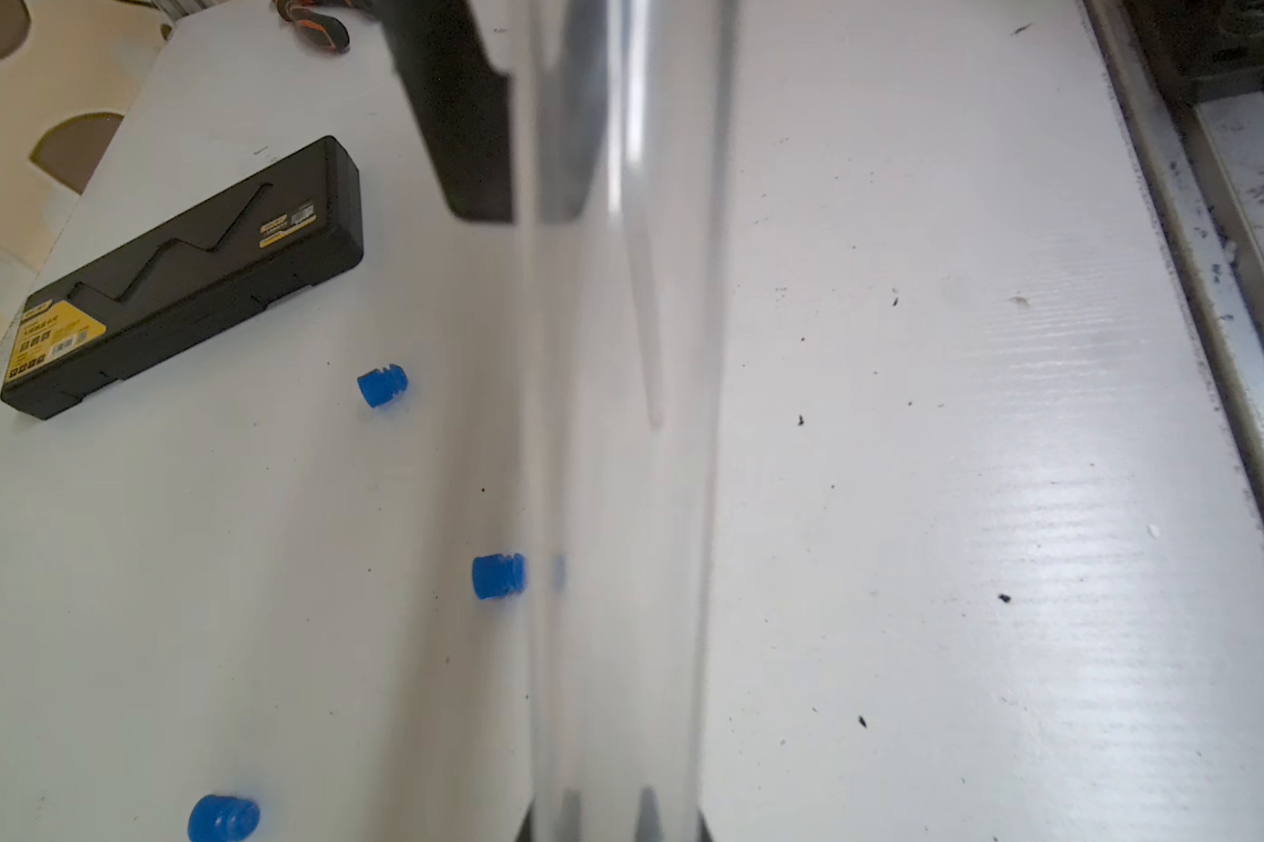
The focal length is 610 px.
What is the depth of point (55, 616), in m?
0.318
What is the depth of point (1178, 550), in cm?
18.4
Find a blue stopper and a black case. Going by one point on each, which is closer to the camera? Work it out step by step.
Blue stopper: at (226, 816), depth ≈ 23.0 cm
Black case: at (268, 237), depth ≈ 35.2 cm
Depths: 23.0 < 35.2
Closer to the camera: blue stopper
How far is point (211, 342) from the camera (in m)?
0.372
